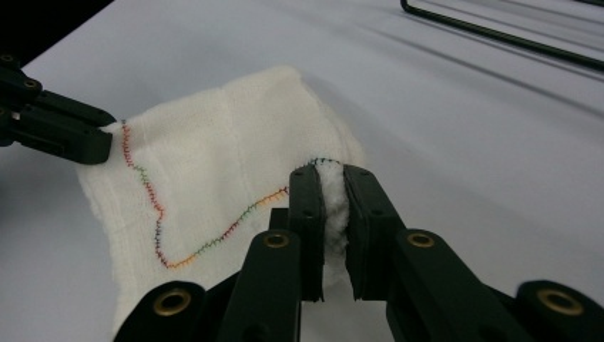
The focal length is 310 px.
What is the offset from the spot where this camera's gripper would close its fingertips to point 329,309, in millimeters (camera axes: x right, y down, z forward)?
(4, 54, 23)

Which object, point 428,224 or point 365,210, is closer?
point 365,210

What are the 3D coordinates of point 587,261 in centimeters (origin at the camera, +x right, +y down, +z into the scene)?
(11.0, 3.5, 11.9)

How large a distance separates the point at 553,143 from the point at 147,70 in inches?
11.13

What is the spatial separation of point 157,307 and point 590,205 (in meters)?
0.163

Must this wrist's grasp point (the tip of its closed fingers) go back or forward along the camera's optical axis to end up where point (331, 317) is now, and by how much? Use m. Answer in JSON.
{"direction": "forward", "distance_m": 0.021}

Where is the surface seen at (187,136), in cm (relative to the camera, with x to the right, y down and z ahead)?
(-6.7, -2.0, 18.2)

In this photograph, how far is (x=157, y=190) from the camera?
0.174 metres

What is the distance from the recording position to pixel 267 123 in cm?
16.6

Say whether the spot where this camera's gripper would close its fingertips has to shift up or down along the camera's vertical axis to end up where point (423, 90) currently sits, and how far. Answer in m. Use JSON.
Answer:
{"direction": "up", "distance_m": 0.052}

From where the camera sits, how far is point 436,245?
68 millimetres

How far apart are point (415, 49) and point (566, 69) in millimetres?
78

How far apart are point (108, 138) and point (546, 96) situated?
23.7 centimetres

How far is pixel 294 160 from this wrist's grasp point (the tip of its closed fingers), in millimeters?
29

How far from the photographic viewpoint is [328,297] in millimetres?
136

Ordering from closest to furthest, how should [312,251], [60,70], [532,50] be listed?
1. [312,251]
2. [532,50]
3. [60,70]

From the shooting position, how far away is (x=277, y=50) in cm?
22.8

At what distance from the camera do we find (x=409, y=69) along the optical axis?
0.186 meters

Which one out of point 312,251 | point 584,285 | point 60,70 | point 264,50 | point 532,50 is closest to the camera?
point 312,251

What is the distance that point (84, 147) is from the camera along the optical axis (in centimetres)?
17.1

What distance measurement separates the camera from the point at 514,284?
0.121 meters

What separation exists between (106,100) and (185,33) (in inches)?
3.49

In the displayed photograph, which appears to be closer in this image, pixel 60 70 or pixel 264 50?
pixel 264 50

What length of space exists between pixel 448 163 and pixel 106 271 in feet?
0.642

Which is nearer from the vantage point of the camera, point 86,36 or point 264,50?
point 264,50

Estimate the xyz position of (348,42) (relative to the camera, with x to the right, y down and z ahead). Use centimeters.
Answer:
(3.2, -8.8, 21.2)

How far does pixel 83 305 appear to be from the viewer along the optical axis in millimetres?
169
